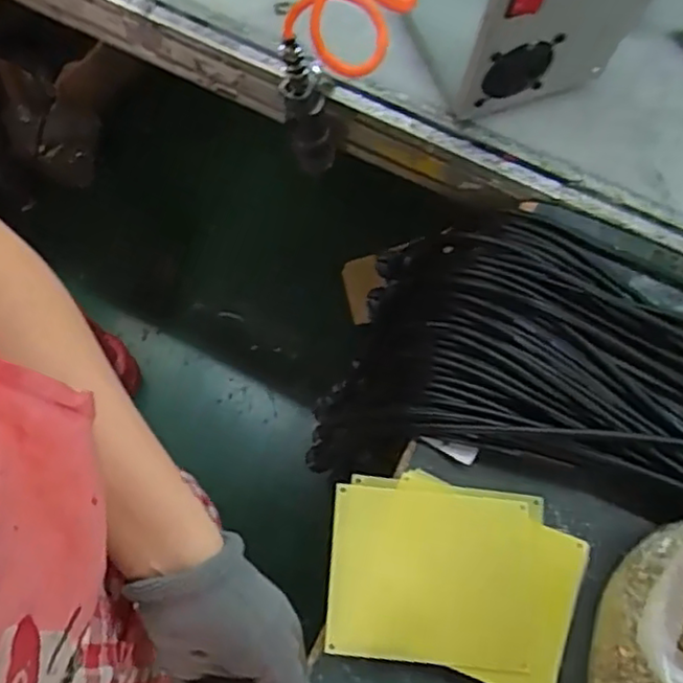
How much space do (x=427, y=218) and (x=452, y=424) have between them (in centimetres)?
76.0

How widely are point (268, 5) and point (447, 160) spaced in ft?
0.856

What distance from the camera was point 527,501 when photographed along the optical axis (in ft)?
1.871

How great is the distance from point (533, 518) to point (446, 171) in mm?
352

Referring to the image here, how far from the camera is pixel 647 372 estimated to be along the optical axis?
622 mm

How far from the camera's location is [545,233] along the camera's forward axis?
660mm

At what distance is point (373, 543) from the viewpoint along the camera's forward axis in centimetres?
55.3

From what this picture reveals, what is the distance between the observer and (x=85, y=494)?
0.861ft

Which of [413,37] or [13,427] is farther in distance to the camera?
[413,37]

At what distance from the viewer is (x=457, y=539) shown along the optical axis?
1.830ft

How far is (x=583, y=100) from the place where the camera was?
27.71 inches

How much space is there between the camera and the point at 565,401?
594 millimetres

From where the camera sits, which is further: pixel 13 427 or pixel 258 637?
pixel 258 637

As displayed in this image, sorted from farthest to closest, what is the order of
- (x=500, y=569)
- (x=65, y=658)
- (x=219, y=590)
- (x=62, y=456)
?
(x=500, y=569)
(x=219, y=590)
(x=65, y=658)
(x=62, y=456)

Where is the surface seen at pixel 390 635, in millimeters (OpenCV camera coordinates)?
(36, 219, 528)

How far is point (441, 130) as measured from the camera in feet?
2.274

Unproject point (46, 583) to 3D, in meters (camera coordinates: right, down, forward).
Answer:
(-0.110, 0.090, 0.255)

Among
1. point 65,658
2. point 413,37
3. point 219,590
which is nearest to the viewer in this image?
point 65,658

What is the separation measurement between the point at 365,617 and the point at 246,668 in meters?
0.188

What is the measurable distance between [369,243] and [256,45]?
0.690 metres

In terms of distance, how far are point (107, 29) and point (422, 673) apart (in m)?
0.732

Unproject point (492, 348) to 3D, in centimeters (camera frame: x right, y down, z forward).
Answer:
(13.1, 0.6, 61.8)

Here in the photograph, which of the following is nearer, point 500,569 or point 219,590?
point 219,590
